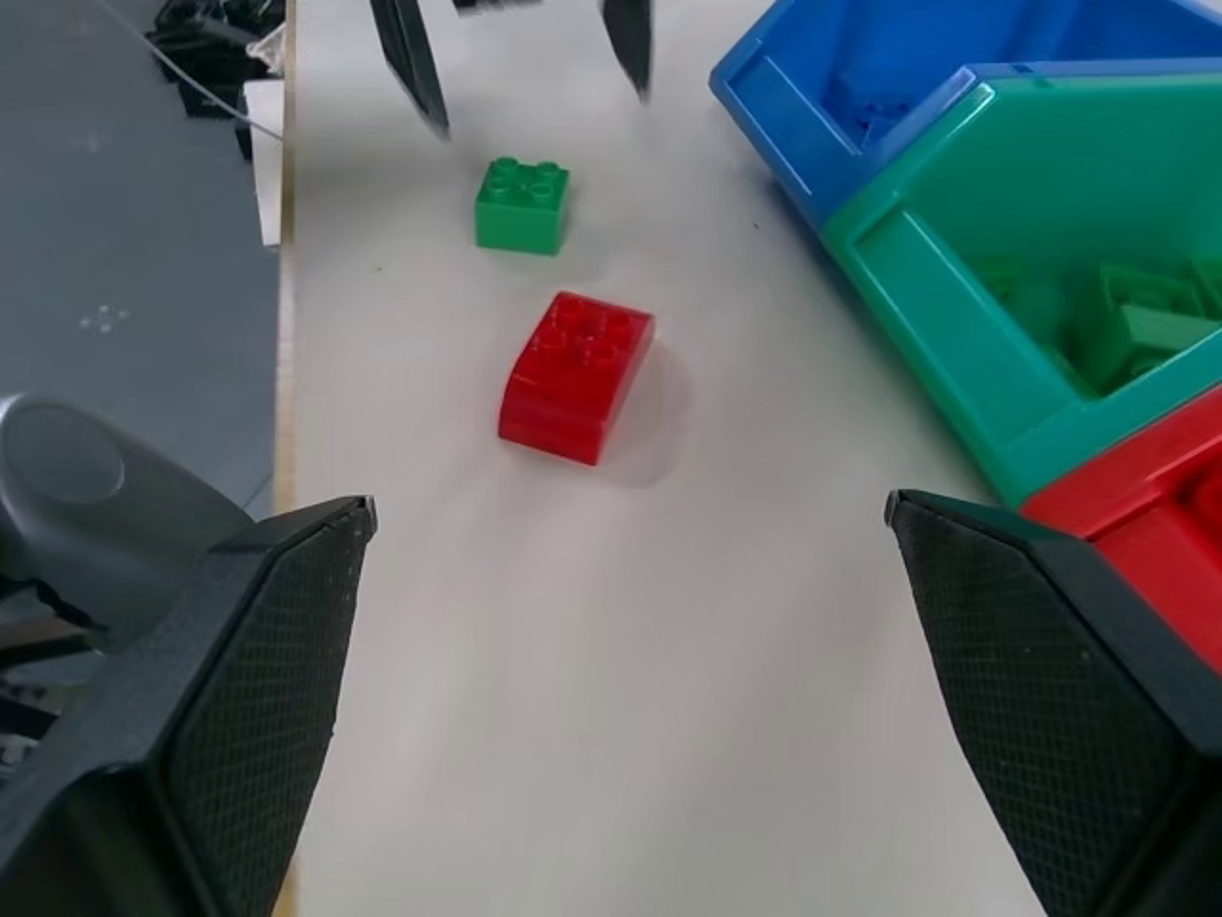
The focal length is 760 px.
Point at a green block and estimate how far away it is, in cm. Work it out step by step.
Position in the image: (524, 199)
Endpoints: (515, 251), (525, 165)
Size in the image = sqrt((525 - 515)^2 + (251 - 165)^2) = 87 px
Physical size: about 3.3 cm
Distance = focal length * physical size / size in the image = 760 * 3.3 / 87 = 28.8 cm
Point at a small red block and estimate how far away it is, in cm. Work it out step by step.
Position in the image: (569, 381)
Endpoints: (522, 352), (623, 397)
Size in the image = sqrt((623 - 522)^2 + (397 - 352)^2) = 111 px
Physical size: about 3.2 cm
Distance = focal length * physical size / size in the image = 760 * 3.2 / 111 = 21.9 cm
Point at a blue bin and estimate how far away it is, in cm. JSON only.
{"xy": [833, 85], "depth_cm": 32.9}
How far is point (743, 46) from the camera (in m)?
0.309
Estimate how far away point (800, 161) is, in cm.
27.2
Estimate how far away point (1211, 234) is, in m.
0.281
